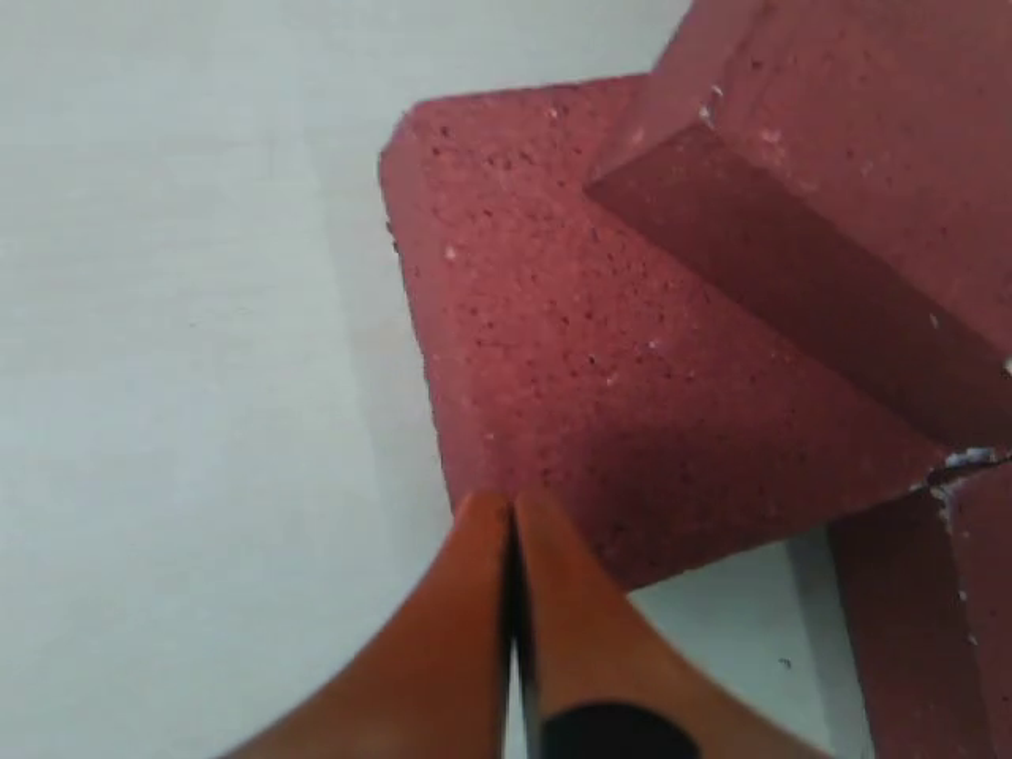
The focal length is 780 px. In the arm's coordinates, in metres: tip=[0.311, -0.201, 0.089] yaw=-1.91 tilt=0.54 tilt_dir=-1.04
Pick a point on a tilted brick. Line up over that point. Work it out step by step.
Tilted brick: pixel (854, 207)
Where the gripper would land: (383, 478)
Gap right in the picture ≈ 0.070 m
Gap up in the picture ≈ 0.058 m
Picture right, in the arm's axes = (cos(yaw), sin(yaw)) = (cos(-1.91), sin(-1.91)) = (-0.333, -0.943)
Picture up, in the arm's axes = (-sin(yaw), cos(yaw)) = (0.943, -0.333)
Move = gap right × picture right + gap up × picture up = 0.070 × (-0.333, -0.943) + 0.058 × (0.943, -0.333) = (0.031, -0.085) m
Goal = tip + move = (0.311, -0.201) + (0.031, -0.085) = (0.342, -0.286) m
Length of the move = √(0.031² + (-0.085)²) = 0.090 m
Lined up already (within 0.02 m)? 0.090 ≥ 0.02, so no
